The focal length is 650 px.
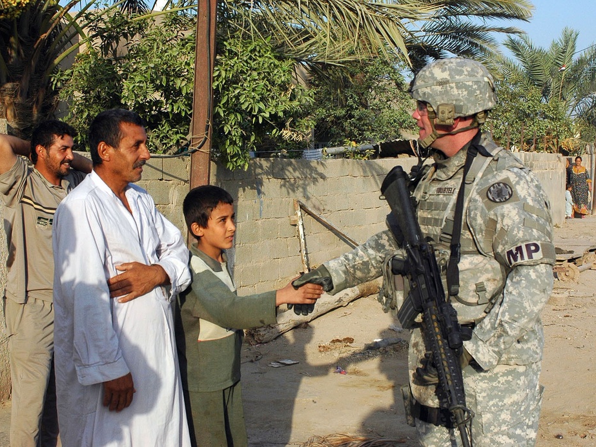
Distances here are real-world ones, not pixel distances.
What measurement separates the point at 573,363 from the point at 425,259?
13.8 feet

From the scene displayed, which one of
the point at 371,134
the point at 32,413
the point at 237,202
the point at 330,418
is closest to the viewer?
the point at 32,413

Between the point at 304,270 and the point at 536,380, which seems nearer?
the point at 536,380

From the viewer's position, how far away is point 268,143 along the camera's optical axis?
10.1 metres

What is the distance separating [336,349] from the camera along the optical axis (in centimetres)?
648

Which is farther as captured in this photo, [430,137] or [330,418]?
[330,418]

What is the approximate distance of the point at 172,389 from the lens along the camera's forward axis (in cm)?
251

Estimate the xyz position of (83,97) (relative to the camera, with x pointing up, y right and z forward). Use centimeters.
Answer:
(129, -219, 666)

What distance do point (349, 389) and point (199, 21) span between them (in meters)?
3.32

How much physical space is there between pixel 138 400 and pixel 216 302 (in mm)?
464

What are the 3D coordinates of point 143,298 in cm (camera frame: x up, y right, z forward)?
(-28, -59, 247)

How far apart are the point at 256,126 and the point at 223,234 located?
4165 mm

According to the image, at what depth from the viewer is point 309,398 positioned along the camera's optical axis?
5.22 m

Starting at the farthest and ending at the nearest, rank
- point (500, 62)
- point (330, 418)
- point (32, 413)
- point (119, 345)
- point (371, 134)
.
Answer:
point (500, 62)
point (371, 134)
point (330, 418)
point (32, 413)
point (119, 345)

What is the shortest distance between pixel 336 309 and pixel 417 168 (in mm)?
4991

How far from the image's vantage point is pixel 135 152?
8.49 ft

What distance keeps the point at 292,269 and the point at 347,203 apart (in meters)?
1.46

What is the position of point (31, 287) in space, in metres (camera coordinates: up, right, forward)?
(-0.33, -1.37, 3.35)

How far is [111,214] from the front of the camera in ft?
8.07

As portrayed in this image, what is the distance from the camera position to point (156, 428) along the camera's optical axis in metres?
2.47

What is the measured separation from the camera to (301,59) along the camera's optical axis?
7.84m

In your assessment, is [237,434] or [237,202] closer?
[237,434]

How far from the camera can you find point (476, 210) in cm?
245
